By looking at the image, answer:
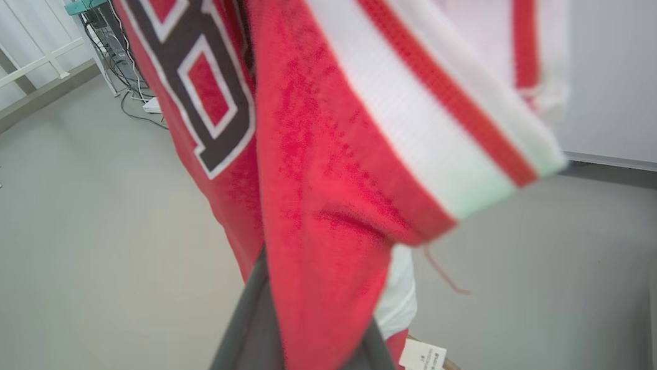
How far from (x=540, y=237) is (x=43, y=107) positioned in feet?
9.219

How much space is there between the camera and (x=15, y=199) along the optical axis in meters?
1.125

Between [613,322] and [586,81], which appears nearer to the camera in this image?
[613,322]

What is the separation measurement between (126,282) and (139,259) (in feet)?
0.218

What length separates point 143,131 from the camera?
1302 millimetres

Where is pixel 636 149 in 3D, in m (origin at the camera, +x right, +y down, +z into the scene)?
(0.562, -0.064, 0.569)

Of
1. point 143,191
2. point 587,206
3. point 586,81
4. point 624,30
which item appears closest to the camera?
point 624,30

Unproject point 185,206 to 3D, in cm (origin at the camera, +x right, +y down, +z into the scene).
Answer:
(-42.5, 6.4, 87.3)

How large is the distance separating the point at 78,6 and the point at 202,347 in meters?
1.573

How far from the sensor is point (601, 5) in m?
0.459

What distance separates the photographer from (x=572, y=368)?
1.444 ft

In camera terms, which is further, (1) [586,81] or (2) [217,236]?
(2) [217,236]

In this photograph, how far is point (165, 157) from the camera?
109.4 cm

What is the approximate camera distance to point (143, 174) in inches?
41.05

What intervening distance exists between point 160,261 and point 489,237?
29.85 inches

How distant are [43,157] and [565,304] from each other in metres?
1.985

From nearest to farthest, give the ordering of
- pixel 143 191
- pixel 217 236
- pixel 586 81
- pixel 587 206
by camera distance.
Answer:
1. pixel 586 81
2. pixel 587 206
3. pixel 217 236
4. pixel 143 191

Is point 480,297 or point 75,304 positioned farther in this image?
point 75,304

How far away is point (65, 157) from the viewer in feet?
4.247

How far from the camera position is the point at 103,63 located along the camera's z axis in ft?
5.516

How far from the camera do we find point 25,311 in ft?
2.287

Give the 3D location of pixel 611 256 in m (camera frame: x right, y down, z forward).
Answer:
(0.497, 0.126, 0.547)

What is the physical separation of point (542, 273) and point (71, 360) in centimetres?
94.7
